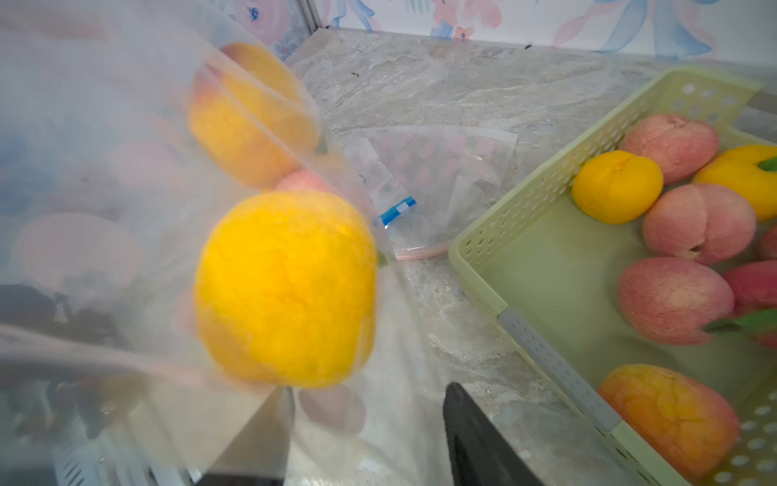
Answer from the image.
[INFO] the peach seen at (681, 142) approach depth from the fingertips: 8.3 inches.
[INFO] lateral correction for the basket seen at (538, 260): Right.
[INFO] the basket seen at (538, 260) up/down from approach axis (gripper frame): Down 2.3 inches.
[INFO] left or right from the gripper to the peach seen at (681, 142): Right.
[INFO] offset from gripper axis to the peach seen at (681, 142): Right 11.5 inches, up 2.0 inches.
